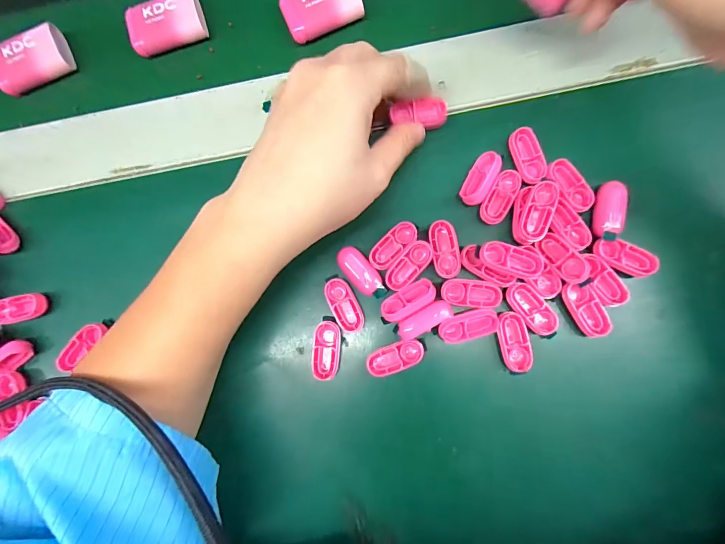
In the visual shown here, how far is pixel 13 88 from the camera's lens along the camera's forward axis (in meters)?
0.257

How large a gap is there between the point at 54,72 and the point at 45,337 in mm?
182

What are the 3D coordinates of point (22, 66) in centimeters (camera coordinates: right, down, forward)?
(-23.4, -14.2, 25.6)

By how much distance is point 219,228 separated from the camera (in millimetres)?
170

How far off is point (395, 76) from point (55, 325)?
259 mm

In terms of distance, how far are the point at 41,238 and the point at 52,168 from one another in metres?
0.047

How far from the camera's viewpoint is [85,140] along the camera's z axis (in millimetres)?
246

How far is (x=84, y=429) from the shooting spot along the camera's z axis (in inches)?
5.91

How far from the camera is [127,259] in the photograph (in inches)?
10.21

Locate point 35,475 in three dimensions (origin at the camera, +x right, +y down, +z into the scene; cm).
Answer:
(-12.8, 8.0, 14.6)

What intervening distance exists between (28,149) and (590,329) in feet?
1.182

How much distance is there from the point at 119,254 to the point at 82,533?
17.4cm

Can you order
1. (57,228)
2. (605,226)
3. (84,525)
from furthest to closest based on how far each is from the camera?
(57,228) → (605,226) → (84,525)

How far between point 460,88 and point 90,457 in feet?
0.905

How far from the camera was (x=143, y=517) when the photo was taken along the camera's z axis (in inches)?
5.95

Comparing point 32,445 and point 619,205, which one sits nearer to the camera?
point 32,445

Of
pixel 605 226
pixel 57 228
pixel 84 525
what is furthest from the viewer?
pixel 57 228

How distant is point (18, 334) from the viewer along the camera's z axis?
0.798ft

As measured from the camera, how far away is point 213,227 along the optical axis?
172mm

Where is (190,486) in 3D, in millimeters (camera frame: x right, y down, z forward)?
(-57, 71, 123)

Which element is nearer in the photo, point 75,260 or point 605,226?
point 605,226

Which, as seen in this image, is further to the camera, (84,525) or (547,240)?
(547,240)

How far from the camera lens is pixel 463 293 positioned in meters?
0.221
